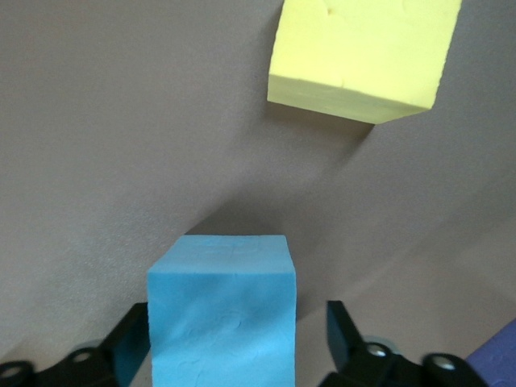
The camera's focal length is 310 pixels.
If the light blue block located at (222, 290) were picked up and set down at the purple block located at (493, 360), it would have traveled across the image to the right.
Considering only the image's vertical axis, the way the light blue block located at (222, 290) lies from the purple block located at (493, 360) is up.
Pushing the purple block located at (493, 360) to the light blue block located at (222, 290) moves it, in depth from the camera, closer
